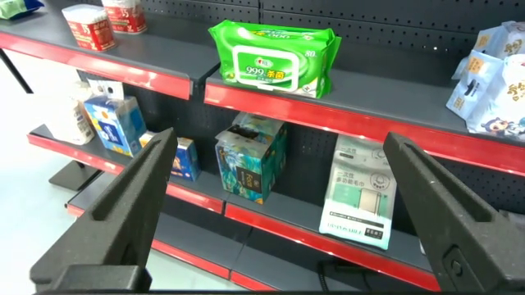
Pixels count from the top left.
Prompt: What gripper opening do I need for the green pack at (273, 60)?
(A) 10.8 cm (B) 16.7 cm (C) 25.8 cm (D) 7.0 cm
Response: (A) 10.8 cm

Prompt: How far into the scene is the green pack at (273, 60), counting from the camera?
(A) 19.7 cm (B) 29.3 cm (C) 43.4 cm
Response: (C) 43.4 cm

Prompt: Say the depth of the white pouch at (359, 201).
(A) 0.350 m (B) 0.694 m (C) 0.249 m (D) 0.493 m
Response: (B) 0.694 m

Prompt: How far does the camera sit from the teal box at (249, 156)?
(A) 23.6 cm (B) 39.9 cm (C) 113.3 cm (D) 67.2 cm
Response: (D) 67.2 cm

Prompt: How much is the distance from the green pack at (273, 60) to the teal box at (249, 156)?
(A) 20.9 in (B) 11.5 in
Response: (B) 11.5 in

